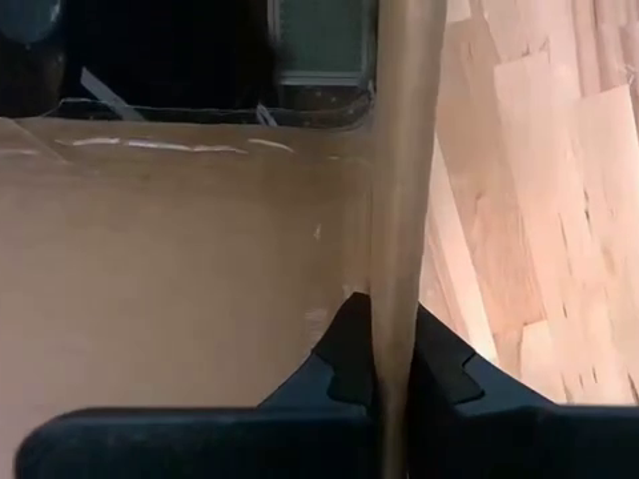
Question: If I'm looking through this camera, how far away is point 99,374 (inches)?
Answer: Looks like 8.5in.

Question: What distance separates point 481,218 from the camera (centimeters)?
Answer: Point 481,218 sits about 31.0cm away.

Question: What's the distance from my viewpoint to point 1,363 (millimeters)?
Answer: Point 1,363 sits about 218mm away.

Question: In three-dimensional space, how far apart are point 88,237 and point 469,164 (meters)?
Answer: 0.241m

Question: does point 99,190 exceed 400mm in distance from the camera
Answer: No

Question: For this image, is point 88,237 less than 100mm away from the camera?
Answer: No

